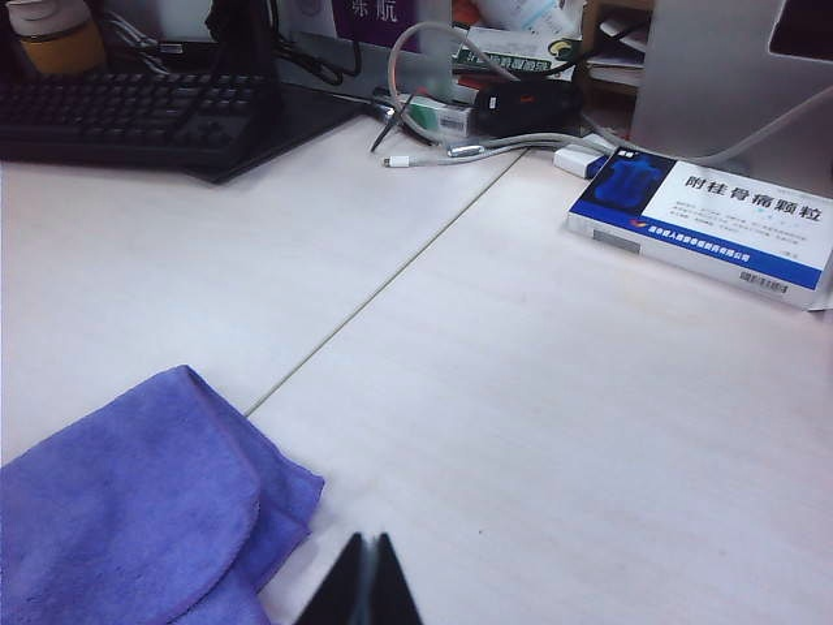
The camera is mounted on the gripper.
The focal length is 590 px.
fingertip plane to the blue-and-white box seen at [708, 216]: 37.5 cm
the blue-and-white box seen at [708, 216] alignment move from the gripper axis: 22.3 cm right / 9.8 cm down
